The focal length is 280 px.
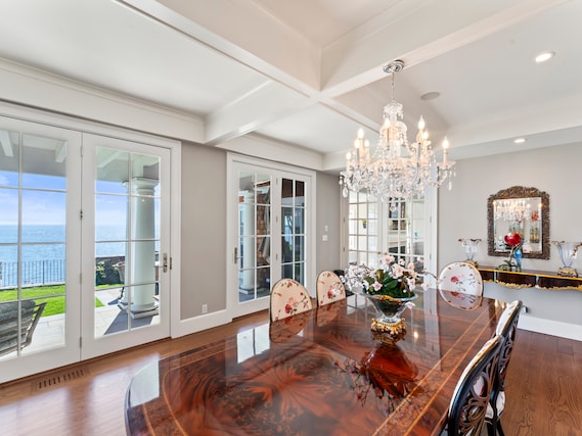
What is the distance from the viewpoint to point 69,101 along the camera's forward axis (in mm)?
2411

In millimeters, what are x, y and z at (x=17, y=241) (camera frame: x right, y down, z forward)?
(-2244, 194, 2367)

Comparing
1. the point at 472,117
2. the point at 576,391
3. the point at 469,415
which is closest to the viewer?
the point at 469,415

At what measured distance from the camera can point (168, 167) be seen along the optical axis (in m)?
3.19

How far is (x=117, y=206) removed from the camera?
2.88 m

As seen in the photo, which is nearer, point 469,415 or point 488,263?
point 469,415

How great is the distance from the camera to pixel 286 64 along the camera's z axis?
1814 millimetres

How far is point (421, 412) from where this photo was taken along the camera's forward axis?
928 millimetres

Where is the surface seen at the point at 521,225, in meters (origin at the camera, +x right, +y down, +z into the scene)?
(2.92, 0.09, 3.45)

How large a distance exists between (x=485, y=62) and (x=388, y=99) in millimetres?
782

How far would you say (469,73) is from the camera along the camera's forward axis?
220cm

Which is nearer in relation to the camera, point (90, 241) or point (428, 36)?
point (428, 36)

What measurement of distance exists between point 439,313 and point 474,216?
2454 mm

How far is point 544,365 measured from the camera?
8.38ft

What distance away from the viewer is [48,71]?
2267 millimetres

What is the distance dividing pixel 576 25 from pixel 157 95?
3.16 m

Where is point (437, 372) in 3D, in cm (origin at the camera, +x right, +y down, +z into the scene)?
(63, 67, 118)

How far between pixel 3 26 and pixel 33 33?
14cm

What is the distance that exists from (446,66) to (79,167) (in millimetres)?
3275

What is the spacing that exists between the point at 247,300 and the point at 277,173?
194cm

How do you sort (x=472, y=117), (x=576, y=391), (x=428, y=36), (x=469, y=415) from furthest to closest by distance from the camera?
(x=472, y=117)
(x=576, y=391)
(x=428, y=36)
(x=469, y=415)

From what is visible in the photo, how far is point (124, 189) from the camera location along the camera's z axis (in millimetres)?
2923

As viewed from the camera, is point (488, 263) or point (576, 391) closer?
point (576, 391)
